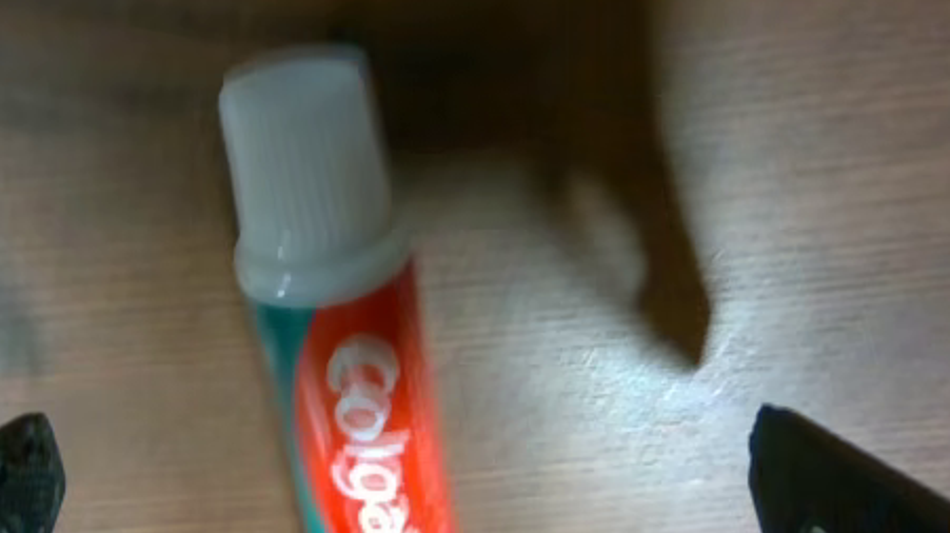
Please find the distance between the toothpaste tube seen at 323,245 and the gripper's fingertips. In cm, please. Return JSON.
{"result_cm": 4}
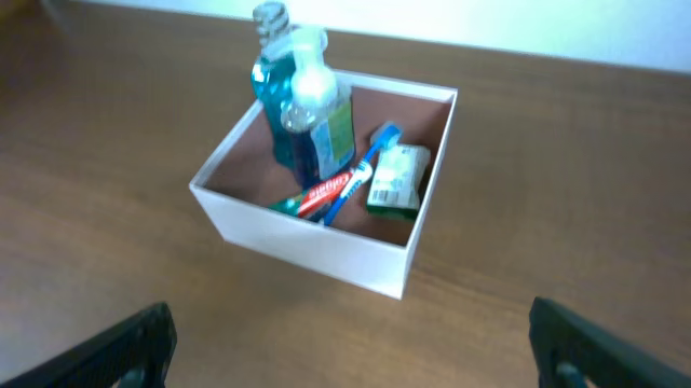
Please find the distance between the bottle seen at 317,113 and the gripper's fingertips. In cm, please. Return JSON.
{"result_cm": 26}
